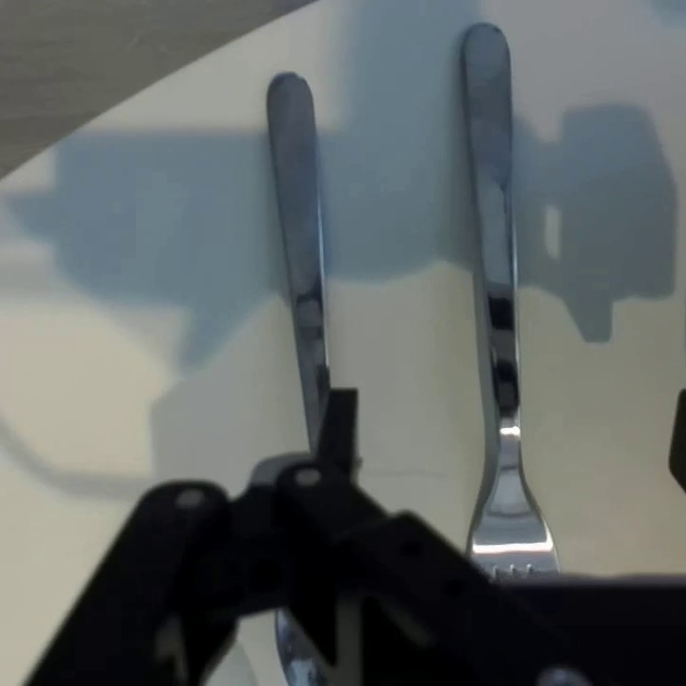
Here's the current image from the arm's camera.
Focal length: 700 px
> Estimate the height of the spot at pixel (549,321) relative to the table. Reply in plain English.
Its height is 0 mm.
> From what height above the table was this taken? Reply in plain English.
The camera is at 208 mm.
